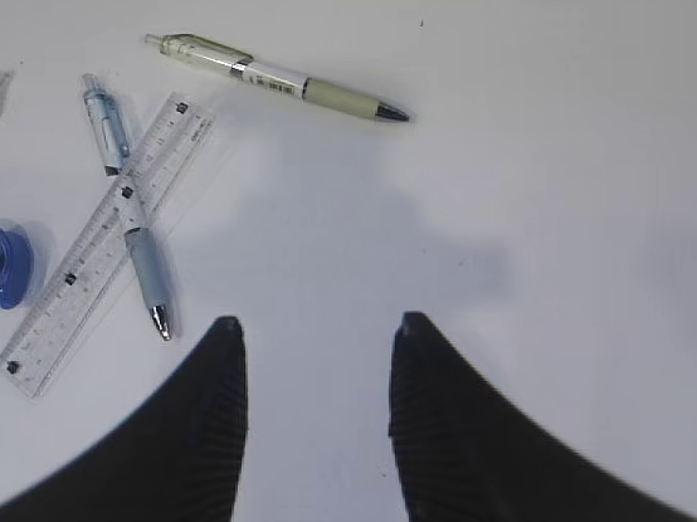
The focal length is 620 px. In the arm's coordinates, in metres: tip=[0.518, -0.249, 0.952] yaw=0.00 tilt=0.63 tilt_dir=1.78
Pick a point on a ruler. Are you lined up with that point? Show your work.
Ruler: at (33, 355)
Where the gripper would land if it went straight down: (360, 324)
Gap right in the picture ≈ -0.158 m
Gap up in the picture ≈ -0.012 m
Picture right, in the arm's axes = (cos(yaw), sin(yaw)) = (cos(0.00), sin(0.00)) = (1.000, 0.000)
Picture up, in the arm's axes = (-sin(yaw), cos(yaw)) = (0.000, 1.000)
Move = gap right × picture right + gap up × picture up = -0.158 × (1.000, 0.000) + (-0.012) × (0.000, 1.000) = (-0.158, -0.012) m
Goal = tip + move = (0.518, -0.249) + (-0.158, -0.012) = (0.360, -0.261) m
Length of the move = √((-0.158)² + (-0.012)²) = 0.158 m
Lined up (within 0.02 m)? 0.158 ≥ 0.02, so no
